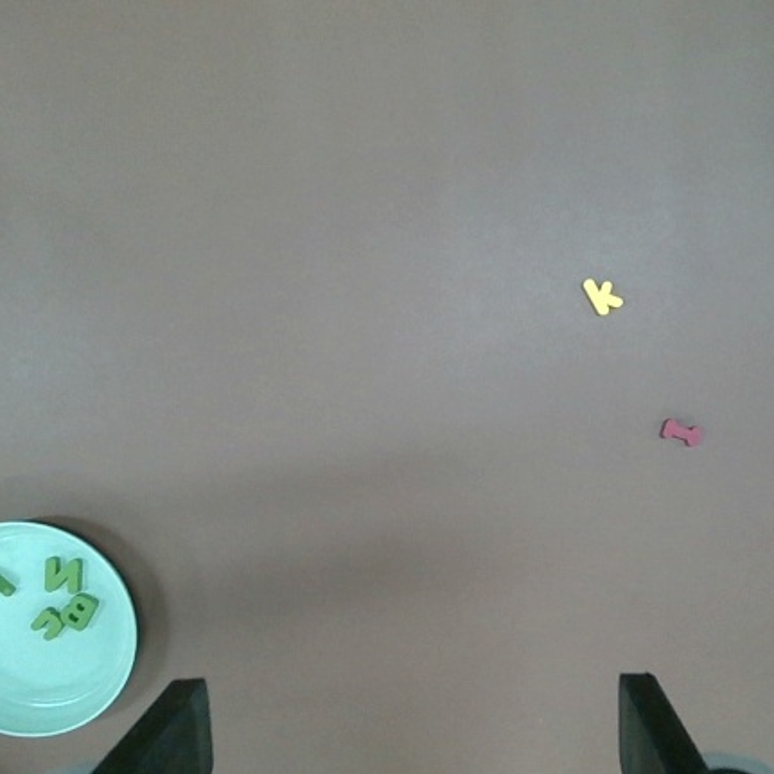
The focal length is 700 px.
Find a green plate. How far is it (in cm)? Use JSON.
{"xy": [20, 683], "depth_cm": 63.8}
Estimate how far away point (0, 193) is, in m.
0.591
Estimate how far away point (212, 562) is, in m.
0.629
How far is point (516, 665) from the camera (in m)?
0.638
